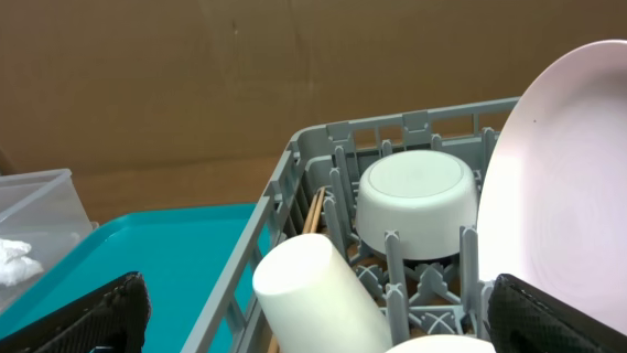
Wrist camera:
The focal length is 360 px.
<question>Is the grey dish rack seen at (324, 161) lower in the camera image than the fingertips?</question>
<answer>no</answer>
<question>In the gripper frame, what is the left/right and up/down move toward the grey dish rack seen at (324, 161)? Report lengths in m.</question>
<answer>0.007m right; 0.125m down</answer>
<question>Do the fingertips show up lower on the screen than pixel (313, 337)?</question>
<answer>no</answer>
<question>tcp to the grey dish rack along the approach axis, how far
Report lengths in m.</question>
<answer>0.354m</answer>
